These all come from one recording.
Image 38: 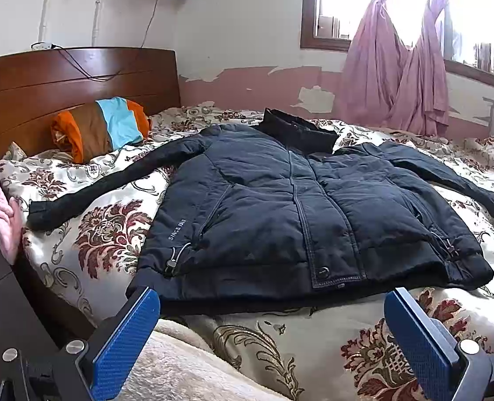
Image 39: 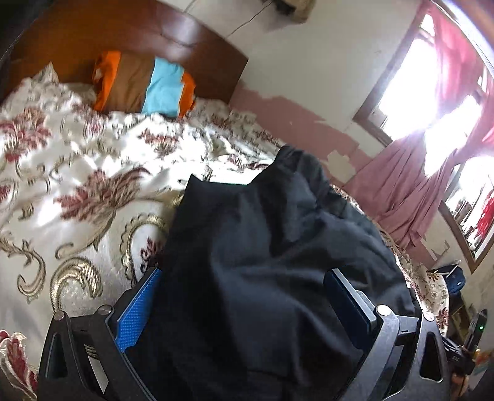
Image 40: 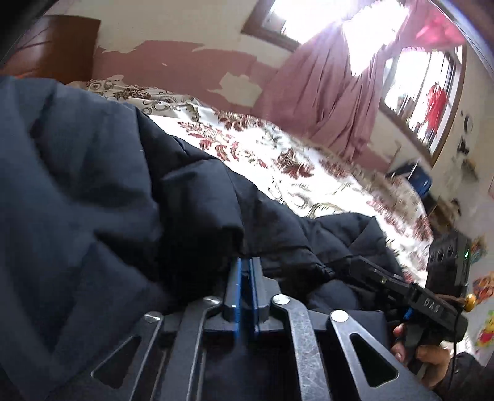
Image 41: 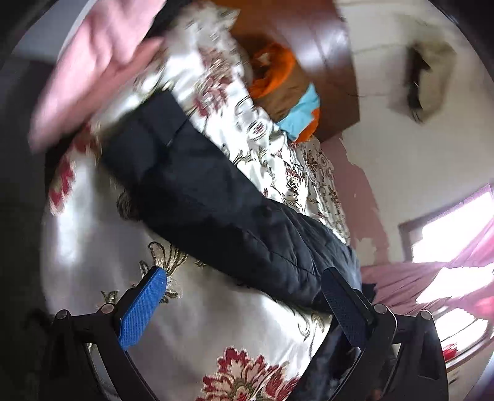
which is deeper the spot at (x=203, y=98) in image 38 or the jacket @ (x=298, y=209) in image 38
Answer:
The spot at (x=203, y=98) in image 38.
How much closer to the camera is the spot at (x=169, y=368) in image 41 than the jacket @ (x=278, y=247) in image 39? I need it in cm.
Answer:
5.3 cm.
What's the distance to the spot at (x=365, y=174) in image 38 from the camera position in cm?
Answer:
~58.4 cm.
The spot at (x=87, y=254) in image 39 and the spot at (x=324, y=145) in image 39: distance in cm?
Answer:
~130.8 cm.
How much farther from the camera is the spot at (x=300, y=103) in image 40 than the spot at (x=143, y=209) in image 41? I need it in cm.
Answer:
69.2 cm.
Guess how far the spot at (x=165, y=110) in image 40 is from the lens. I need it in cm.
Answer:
~55.5 cm.
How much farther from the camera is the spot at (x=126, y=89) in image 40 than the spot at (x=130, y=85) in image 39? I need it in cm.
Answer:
8.2 cm.
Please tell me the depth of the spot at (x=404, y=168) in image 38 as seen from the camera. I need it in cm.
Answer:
~55.7 cm.
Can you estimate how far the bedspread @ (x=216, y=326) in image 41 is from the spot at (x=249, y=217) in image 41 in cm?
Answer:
~9.8 cm.
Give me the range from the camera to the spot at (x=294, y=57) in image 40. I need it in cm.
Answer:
~67.6 cm.
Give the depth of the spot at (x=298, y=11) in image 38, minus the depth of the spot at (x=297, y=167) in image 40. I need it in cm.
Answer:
82.4 cm.
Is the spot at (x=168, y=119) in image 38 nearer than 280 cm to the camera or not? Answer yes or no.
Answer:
Yes.
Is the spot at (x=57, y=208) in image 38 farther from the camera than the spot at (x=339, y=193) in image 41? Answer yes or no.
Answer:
No.
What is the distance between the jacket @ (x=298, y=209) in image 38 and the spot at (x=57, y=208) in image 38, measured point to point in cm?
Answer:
~48.5 cm.
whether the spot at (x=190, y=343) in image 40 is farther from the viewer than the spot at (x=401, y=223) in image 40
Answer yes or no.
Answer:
No.
